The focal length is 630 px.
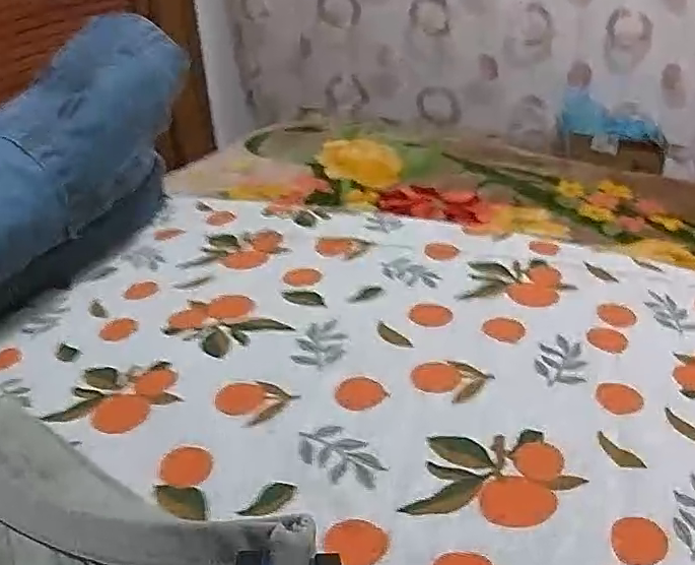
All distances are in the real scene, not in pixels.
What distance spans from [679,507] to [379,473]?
0.353ft

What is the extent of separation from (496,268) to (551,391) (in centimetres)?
10.7

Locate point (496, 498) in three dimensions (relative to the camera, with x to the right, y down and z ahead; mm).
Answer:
(51, 69, 201)

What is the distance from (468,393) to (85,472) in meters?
0.15

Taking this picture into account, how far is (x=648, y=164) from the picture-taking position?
1.65 metres

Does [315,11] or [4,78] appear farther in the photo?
[315,11]

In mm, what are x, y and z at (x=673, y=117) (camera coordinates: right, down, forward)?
(982, -544, 1740)

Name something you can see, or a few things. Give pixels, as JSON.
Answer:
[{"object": "waistband", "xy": [88, 522]}]

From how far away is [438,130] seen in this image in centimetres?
208.8

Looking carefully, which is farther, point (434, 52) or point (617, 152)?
point (434, 52)

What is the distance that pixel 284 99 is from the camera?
2278 millimetres

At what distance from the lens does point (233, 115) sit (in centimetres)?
237.3

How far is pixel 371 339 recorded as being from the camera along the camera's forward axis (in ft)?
0.95

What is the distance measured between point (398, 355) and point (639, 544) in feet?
0.43

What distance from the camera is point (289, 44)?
2.17 metres

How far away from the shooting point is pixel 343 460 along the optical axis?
222 mm

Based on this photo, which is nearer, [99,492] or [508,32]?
[99,492]

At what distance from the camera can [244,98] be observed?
2.34 m
